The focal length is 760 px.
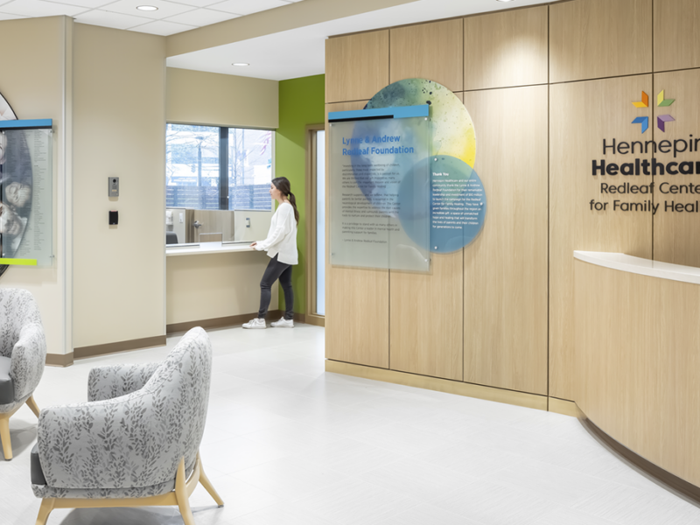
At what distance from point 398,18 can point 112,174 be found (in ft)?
9.31

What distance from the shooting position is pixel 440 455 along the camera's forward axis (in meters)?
4.22

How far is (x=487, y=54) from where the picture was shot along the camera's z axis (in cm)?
524

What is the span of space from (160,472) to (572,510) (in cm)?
187

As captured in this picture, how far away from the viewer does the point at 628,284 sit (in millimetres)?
4174

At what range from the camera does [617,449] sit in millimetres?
4347

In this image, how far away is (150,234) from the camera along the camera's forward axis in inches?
272

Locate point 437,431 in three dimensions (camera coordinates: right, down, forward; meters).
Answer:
(0.53, 1.03, 4.66)

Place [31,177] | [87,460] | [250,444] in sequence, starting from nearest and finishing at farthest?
1. [87,460]
2. [250,444]
3. [31,177]

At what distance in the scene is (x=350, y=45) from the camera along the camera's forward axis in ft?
19.3

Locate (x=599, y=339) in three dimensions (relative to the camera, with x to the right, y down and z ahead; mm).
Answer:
(1420, 438, 4496)

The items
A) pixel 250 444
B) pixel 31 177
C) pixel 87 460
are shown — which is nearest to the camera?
pixel 87 460

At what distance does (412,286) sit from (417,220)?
0.50 metres

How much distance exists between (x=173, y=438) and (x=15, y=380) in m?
1.55

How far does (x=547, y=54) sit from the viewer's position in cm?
502

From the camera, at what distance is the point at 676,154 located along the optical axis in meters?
4.57

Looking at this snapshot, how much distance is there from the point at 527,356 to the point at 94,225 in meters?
3.74

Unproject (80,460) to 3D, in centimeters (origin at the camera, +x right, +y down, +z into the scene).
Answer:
(-103, 76, 281)

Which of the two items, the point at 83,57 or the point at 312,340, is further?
the point at 312,340

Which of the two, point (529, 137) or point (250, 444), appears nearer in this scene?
point (250, 444)

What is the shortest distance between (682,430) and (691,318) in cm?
52

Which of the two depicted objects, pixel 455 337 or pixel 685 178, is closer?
pixel 685 178

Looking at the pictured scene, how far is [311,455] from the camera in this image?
13.7 feet
